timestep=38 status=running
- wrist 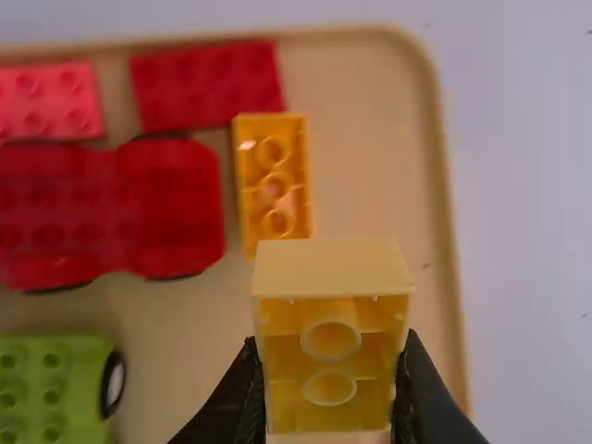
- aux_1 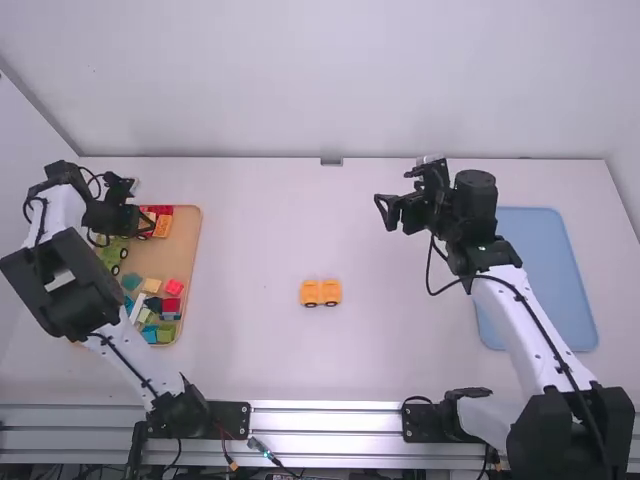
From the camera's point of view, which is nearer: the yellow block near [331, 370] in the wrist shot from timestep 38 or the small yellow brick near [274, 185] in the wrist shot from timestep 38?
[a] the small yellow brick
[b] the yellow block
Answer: [b] the yellow block
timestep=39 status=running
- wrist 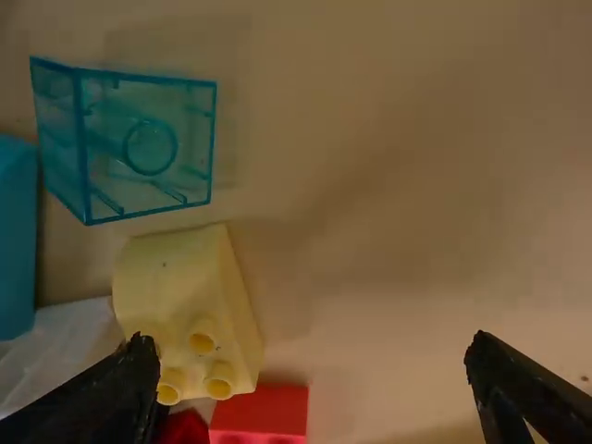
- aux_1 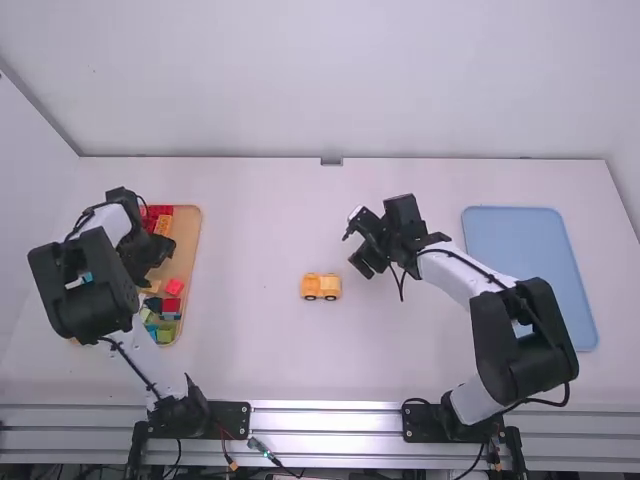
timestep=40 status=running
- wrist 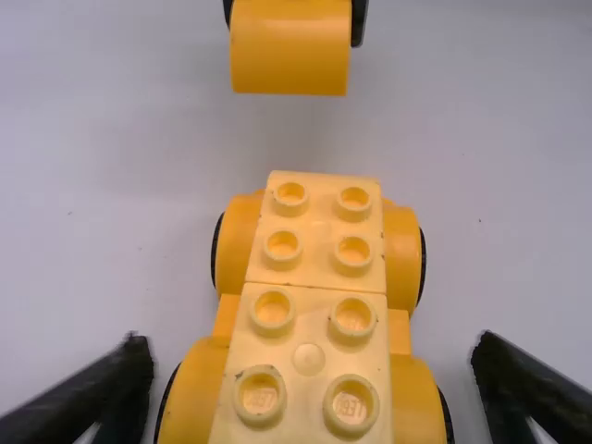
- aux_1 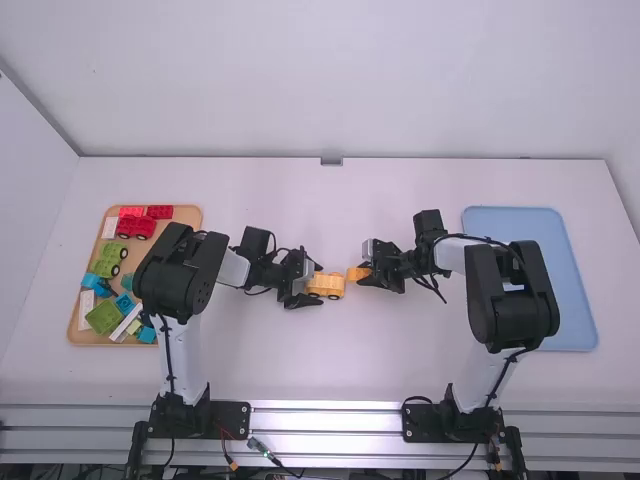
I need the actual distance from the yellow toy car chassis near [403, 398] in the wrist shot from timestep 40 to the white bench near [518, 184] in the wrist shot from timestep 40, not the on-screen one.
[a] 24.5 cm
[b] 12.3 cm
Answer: [b] 12.3 cm
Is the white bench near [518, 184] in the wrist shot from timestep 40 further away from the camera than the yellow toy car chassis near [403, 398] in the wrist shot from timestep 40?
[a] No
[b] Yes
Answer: [b] Yes
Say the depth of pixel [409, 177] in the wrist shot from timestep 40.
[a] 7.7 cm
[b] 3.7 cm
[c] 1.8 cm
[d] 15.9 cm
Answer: [d] 15.9 cm
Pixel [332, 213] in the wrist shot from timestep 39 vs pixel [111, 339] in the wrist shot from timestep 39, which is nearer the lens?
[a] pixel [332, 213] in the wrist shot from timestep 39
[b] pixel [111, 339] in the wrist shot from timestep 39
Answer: [a] pixel [332, 213] in the wrist shot from timestep 39
